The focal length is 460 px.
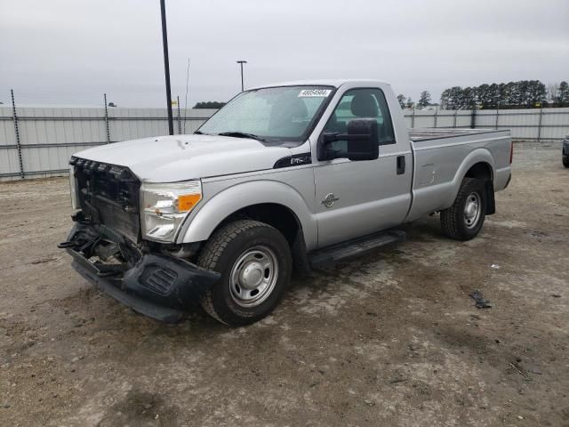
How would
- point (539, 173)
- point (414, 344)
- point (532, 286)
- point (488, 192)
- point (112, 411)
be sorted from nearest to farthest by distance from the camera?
point (112, 411)
point (414, 344)
point (532, 286)
point (488, 192)
point (539, 173)

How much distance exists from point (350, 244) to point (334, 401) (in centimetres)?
207

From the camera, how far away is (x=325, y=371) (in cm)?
315

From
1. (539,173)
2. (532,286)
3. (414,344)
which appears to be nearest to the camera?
(414,344)

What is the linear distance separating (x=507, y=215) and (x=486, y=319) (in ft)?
15.0

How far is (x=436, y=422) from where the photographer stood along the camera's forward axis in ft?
8.61

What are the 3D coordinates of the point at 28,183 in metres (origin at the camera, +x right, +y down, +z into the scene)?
(-7.48, -0.87, 13.61)

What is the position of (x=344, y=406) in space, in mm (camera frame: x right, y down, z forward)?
(359, 1153, 2785)

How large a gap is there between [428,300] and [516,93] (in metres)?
58.6

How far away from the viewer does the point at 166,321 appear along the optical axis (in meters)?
3.21

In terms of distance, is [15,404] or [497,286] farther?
[497,286]

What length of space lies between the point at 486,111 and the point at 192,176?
1261 inches

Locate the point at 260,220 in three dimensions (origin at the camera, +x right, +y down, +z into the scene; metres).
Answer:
(-0.22, 0.06, 4.12)

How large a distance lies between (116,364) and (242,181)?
1588 millimetres

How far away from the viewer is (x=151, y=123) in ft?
57.6

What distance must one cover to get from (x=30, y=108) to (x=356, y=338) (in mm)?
14594

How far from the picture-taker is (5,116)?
1417 cm

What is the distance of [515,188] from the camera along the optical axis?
10922mm

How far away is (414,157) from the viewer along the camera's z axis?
504 centimetres

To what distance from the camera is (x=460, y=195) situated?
5.98 metres

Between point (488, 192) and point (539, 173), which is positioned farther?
point (539, 173)

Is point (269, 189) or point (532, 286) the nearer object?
point (269, 189)

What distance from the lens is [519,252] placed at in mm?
5785
